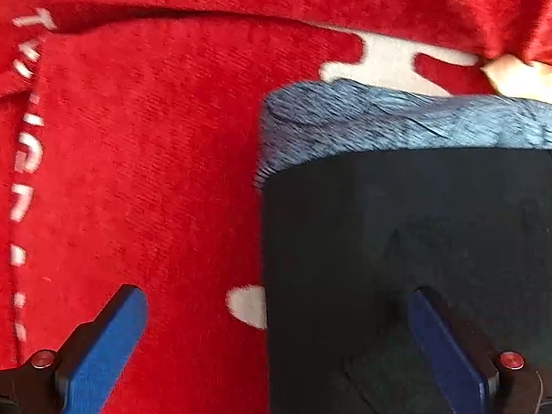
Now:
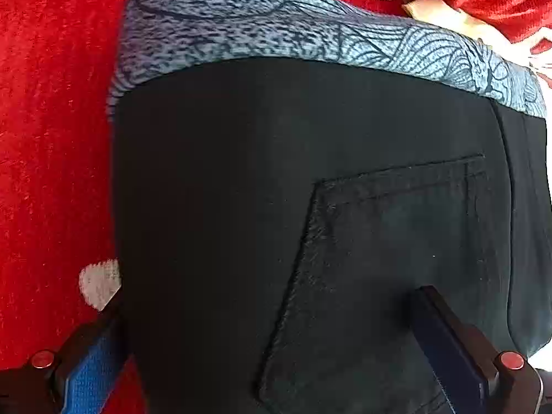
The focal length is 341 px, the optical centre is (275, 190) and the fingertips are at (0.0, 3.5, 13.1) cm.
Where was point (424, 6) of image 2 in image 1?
[500, 67]
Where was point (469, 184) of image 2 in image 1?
[526, 226]
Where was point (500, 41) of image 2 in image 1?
out of view
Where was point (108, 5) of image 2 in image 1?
[246, 102]
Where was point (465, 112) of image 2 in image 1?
[521, 167]
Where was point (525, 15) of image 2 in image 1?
out of view
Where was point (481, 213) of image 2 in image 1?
[538, 250]
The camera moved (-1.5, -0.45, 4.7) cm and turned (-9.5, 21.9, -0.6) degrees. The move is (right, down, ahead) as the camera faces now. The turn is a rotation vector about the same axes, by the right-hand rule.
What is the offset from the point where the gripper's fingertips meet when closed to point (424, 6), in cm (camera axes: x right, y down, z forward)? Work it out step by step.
Match in image 1: (500, 67)
Lens distortion: too large to triangulate
Depth by eye ≈ 19.7 cm
Right of the camera ≈ 10.4 cm
Down from the camera ≈ -12.9 cm
Offset = (right, down, depth) - fingertips = (10.4, -12.9, 19.7) - (0.0, 3.5, 13.1) = (10.4, -16.4, 6.6) cm
Is that point where the fingertips would close? no
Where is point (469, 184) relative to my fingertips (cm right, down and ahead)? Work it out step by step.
Match in image 1: (526, 226)
Lens distortion: too large to triangulate
Depth by eye ≈ 12.4 cm
Right of the camera ≈ 8.0 cm
Down from the camera ≈ -0.3 cm
Offset = (right, down, depth) - fingertips = (8.0, -0.3, 12.4) - (0.0, 3.5, 13.1) = (8.0, -3.8, -0.7) cm
Is that point where the fingertips would close? no
